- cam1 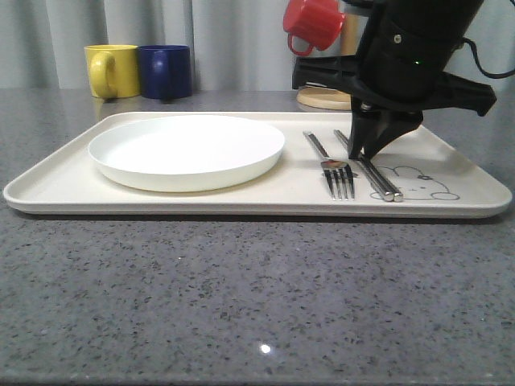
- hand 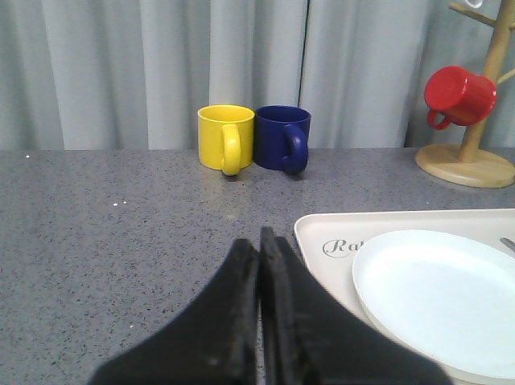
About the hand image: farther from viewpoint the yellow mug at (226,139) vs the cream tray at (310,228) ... the yellow mug
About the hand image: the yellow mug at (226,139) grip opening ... 3 inches
